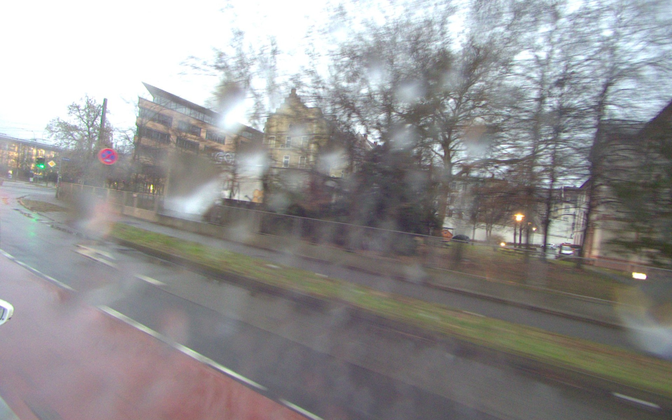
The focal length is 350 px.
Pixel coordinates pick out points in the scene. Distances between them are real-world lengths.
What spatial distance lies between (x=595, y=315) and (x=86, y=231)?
1582cm

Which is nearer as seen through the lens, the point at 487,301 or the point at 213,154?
the point at 487,301

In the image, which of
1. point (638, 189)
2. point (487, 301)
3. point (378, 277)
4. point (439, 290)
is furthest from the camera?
point (638, 189)

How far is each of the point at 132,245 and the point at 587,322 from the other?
11541 mm

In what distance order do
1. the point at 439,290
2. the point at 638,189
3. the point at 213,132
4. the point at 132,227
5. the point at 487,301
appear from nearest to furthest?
1. the point at 487,301
2. the point at 439,290
3. the point at 638,189
4. the point at 132,227
5. the point at 213,132

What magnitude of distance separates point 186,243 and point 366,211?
29.2 feet

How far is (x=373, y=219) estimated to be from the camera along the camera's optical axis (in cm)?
1762

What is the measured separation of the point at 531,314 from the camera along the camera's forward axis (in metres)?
7.24

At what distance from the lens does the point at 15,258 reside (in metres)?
6.58

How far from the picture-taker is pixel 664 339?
251 inches

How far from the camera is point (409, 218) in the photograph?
20855 mm

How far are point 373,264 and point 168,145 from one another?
12450mm

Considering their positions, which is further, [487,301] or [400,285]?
[400,285]

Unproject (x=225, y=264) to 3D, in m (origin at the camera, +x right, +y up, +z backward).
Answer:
(-2.75, -1.07, -8.50)

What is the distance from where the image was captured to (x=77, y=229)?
1276 cm

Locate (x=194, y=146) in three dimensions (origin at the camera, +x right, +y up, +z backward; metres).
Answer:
(-6.64, 3.24, -16.00)

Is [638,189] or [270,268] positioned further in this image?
[638,189]

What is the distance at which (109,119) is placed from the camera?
43.0 ft

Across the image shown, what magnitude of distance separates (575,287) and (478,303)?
8532 millimetres

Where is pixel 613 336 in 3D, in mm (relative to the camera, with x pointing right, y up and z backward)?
(5000, -2039, -6259)

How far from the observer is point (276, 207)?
1989cm

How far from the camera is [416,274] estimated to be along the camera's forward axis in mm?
9323

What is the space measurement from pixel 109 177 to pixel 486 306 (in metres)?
13.8
